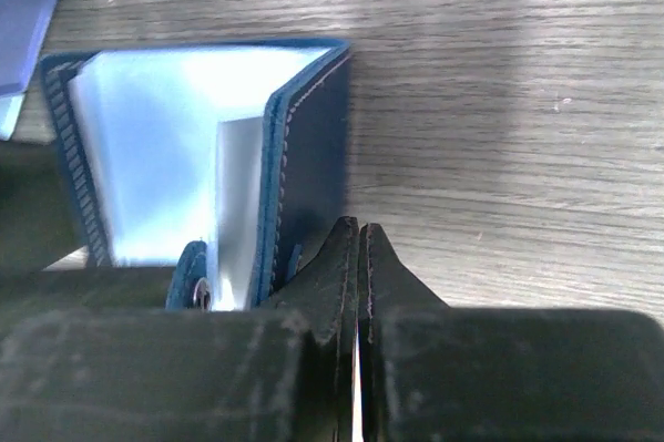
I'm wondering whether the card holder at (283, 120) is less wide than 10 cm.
Yes

